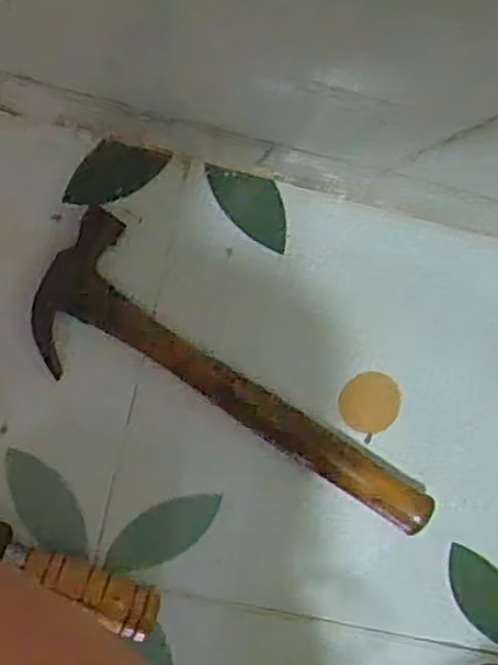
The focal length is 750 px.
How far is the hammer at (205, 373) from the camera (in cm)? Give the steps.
Opposite edges: (78, 227), (421, 530)
True span across the view ≈ 28.9 cm
Apparent span = sqrt((421 - 78)^2 + (530 - 227)^2) = 458 px
Distance = focal length * true span / apparent span = 750 * 28.9 / 458 = 47.3 cm
